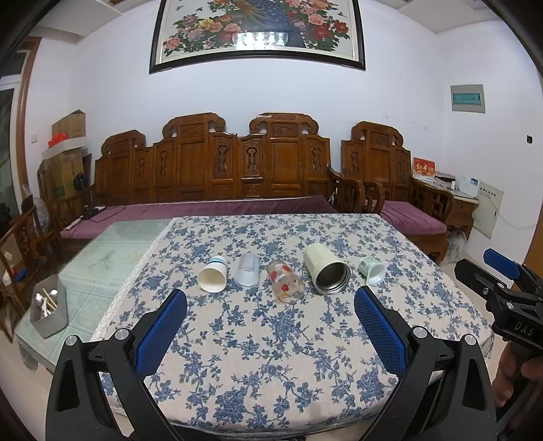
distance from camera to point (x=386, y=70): 1.2 m
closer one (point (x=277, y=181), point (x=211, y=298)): point (x=211, y=298)
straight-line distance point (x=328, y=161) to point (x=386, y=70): 1.1 m
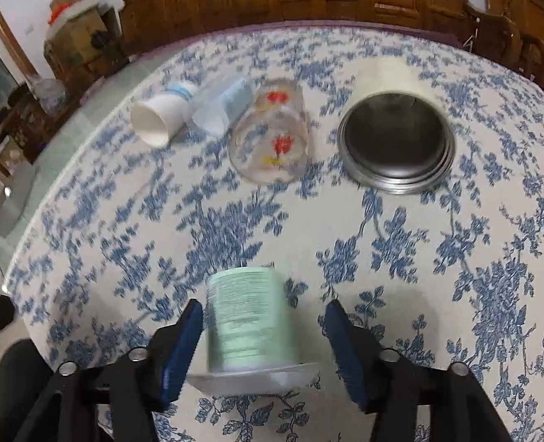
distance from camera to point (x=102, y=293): 0.2 m
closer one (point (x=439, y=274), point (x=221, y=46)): point (x=439, y=274)
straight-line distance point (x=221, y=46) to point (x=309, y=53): 0.3 m
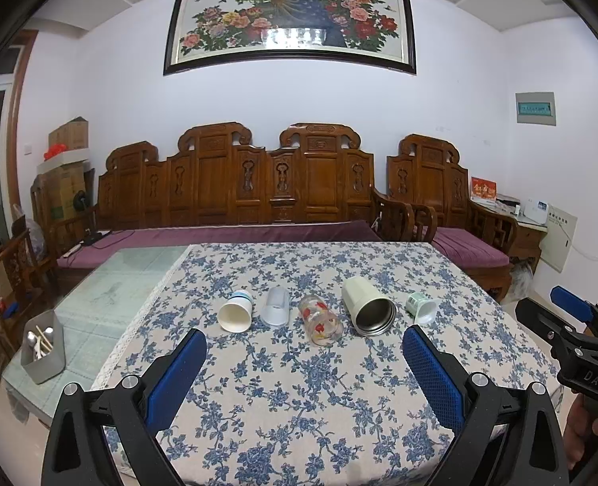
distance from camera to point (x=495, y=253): 1.1 m
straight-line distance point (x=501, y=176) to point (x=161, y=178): 2.7 m
